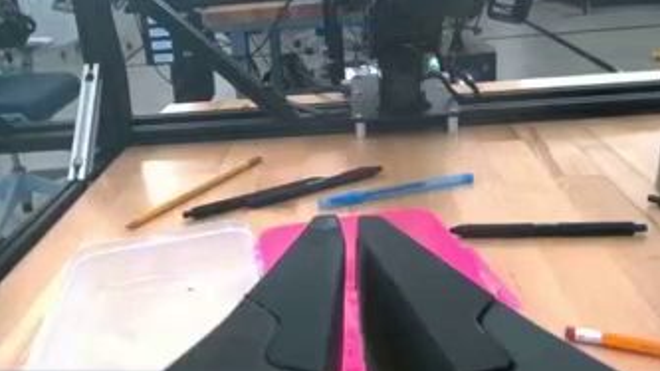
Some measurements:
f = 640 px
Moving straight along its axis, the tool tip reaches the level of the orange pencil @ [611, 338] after 212 mm.
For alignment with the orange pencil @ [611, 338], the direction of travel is right.
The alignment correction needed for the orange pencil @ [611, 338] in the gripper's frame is 180 mm to the right and 177 mm down.
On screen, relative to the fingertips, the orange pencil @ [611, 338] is lower.
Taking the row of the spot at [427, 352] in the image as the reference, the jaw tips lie above it.
